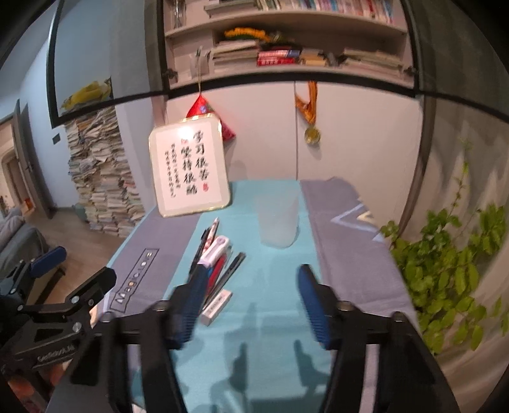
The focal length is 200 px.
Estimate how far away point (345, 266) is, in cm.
30.0
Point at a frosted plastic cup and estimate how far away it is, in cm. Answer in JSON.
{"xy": [276, 208], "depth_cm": 31.2}
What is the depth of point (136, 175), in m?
0.81
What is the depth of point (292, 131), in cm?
66.3
